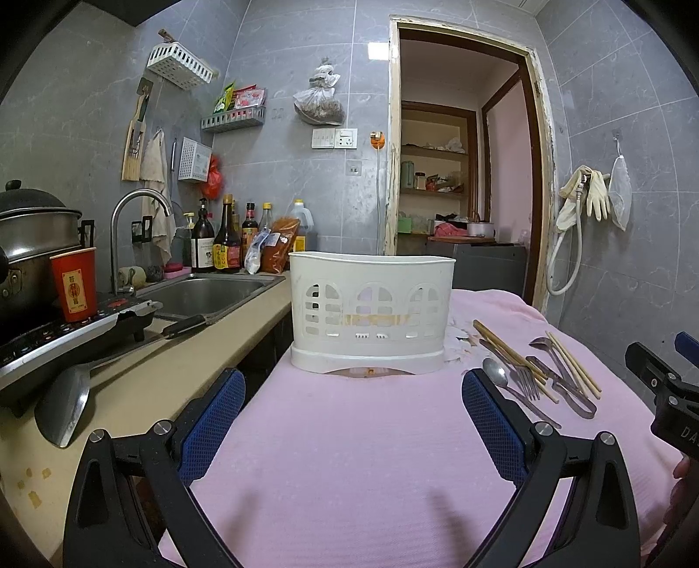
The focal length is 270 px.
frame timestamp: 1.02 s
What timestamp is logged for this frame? The frame is stamped at 1.02 s.
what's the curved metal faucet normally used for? Running water into the sink
Is the surface at (541,378) in front of the sink located at (205,295), as seen from the camera? yep
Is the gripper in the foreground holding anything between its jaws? No, it's empty
Measure the straight-line distance from the counter located at (144,375) to the sink located at (205,295). approx. 60 centimeters
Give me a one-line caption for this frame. A robot gripper faces a white plastic holder and loose cutlery on a covered table in a small tiled kitchen.
